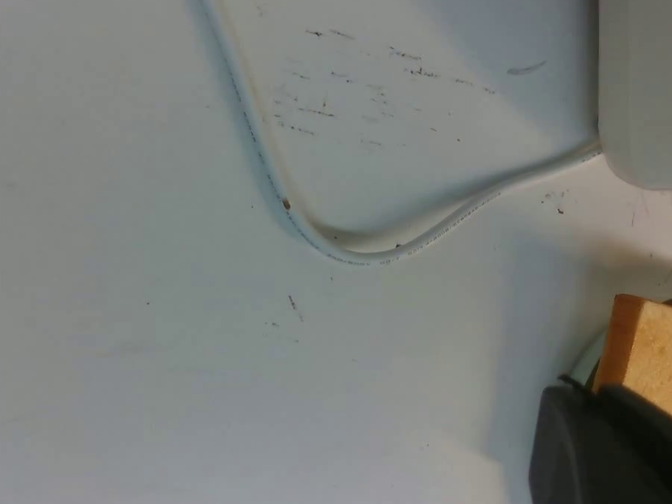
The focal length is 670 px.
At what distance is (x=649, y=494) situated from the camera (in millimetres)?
86

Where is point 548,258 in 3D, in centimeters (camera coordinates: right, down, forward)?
(11.8, 0.4, 37.5)

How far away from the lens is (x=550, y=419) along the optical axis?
112 millimetres

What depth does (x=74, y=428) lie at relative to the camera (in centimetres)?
27.8

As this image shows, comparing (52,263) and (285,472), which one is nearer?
(52,263)

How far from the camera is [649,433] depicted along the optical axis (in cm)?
9.7

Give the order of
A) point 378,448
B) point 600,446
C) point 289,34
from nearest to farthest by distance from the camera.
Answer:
point 600,446, point 289,34, point 378,448

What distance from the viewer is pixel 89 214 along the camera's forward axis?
0.272 meters

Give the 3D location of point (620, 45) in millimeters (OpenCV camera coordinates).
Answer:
(139, -101, 335)

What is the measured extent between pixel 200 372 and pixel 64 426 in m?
0.059

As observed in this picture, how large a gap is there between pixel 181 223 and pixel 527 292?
0.636ft

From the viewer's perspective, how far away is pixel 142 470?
29.2 cm

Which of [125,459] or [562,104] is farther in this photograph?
[562,104]

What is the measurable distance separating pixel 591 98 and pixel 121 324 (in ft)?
0.901

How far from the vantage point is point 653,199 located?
405 mm

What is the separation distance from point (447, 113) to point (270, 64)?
95 mm

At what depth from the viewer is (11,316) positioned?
0.264 m

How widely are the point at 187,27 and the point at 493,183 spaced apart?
17.2 cm

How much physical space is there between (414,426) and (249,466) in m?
0.090

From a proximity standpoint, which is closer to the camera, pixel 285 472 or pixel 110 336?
pixel 110 336

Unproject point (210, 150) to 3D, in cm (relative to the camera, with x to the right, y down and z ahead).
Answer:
(-5.4, -4.4, 29.0)

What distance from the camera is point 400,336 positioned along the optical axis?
0.340m

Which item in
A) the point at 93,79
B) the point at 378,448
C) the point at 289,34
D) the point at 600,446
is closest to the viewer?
the point at 600,446
